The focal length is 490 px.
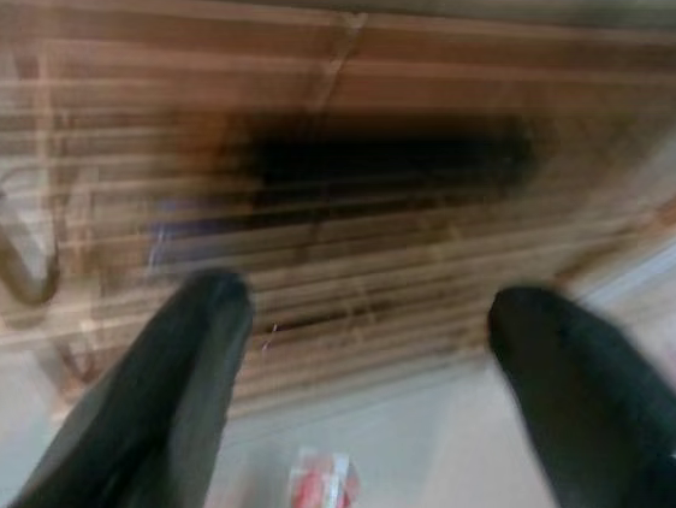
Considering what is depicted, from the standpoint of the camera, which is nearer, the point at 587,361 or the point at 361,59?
the point at 587,361

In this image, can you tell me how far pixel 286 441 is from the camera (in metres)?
0.743

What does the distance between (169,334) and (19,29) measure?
0.134 metres

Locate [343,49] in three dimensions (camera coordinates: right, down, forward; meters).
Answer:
(0.002, -0.081, 0.189)

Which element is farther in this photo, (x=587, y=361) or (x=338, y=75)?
(x=338, y=75)

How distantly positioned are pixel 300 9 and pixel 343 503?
67.5cm

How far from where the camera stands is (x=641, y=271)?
22.93 inches

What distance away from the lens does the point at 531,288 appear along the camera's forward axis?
92mm

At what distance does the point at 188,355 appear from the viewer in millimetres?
67

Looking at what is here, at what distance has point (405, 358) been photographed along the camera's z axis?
2.735ft

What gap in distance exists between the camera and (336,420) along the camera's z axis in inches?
30.94

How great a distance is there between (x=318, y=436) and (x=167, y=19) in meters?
0.710

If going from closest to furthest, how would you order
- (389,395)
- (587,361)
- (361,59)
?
1. (587,361)
2. (361,59)
3. (389,395)

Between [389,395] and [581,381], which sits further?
[389,395]

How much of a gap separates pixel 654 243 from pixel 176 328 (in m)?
0.624

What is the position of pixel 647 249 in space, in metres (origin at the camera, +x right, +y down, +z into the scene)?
(0.364, -0.005, 0.562)

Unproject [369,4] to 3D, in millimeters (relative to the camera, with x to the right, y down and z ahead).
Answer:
(11, -90, 170)

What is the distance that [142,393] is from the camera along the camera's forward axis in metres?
0.060

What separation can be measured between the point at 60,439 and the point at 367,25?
0.171m

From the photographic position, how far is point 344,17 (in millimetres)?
173

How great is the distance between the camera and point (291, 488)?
2.166 ft

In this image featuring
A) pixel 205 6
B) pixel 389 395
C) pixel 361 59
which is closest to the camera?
pixel 205 6

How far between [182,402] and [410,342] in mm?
644
